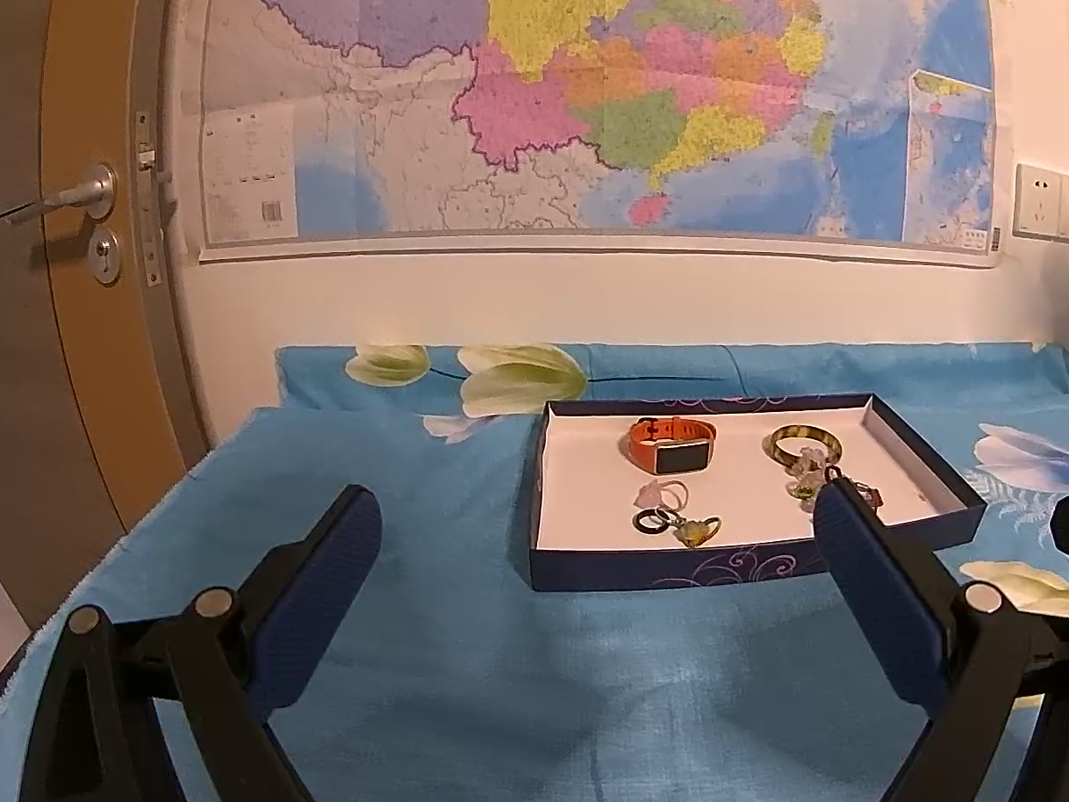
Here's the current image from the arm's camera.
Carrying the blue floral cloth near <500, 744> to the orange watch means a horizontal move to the right in the frame.
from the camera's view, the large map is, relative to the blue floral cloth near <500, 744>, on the right.
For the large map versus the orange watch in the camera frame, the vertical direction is up.
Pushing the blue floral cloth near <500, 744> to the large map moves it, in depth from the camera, farther
